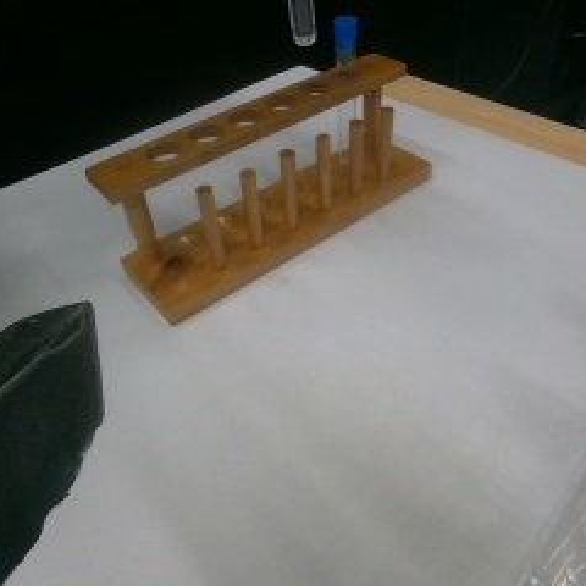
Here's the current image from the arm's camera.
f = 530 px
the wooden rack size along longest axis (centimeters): 19.5
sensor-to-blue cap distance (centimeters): 35.9
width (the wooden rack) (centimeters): 10.3
